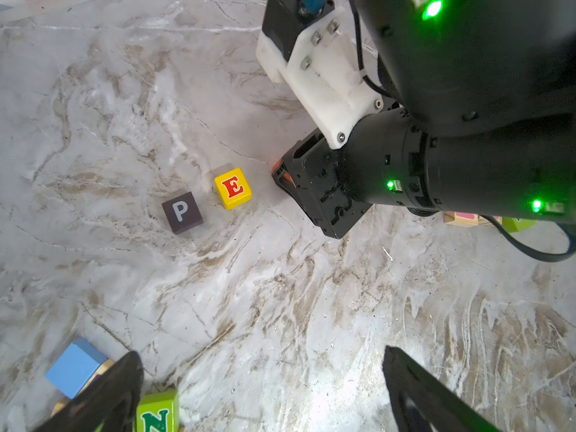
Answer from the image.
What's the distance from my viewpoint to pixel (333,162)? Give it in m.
approximately 0.17 m

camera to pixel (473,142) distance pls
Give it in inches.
approximately 4 in

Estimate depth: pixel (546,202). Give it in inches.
approximately 4 in

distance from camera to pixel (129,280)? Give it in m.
approximately 0.21 m

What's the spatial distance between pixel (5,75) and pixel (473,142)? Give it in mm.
approximately 391 mm

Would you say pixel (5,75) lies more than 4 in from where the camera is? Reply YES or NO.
YES

